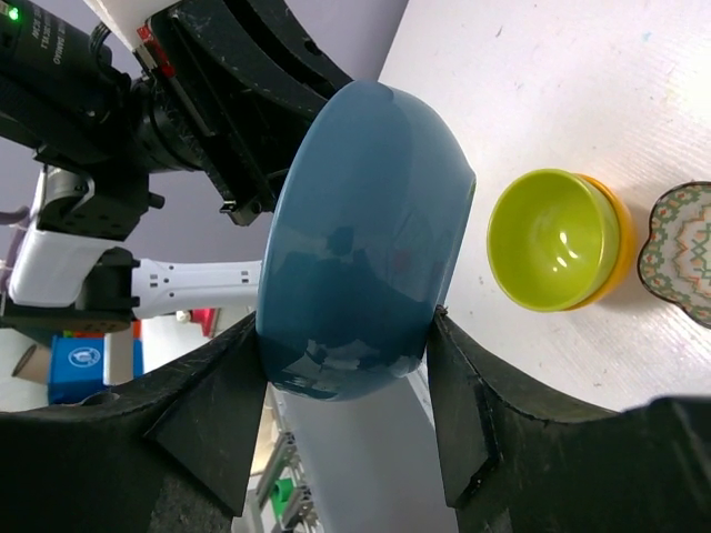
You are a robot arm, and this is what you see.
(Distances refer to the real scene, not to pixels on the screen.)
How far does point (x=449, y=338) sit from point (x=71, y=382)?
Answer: My estimate is 287.5 cm.
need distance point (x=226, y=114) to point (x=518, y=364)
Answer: My estimate is 37.9 cm.
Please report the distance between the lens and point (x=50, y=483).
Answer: Close to 5.1 cm.
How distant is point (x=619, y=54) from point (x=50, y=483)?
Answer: Around 45.8 cm.
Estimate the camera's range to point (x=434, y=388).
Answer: 12.9 cm.
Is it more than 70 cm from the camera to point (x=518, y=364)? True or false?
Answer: false
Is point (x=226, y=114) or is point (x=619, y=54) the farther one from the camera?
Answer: Point (x=619, y=54) is further away.
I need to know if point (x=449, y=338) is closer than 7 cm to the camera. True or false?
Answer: false
